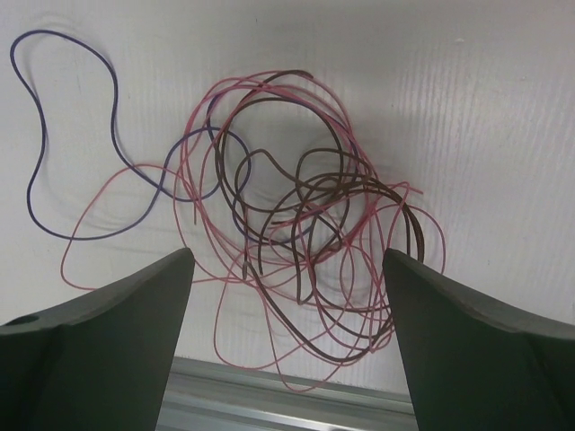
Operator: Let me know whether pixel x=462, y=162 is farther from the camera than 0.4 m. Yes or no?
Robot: no
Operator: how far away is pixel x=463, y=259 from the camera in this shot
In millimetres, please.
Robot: About 204 mm from the camera.
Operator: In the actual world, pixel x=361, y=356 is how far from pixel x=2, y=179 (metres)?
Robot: Around 0.284 m.
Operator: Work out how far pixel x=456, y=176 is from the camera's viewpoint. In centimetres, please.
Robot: About 18.9 cm from the camera.
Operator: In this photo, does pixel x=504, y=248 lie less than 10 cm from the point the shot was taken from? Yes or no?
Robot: no
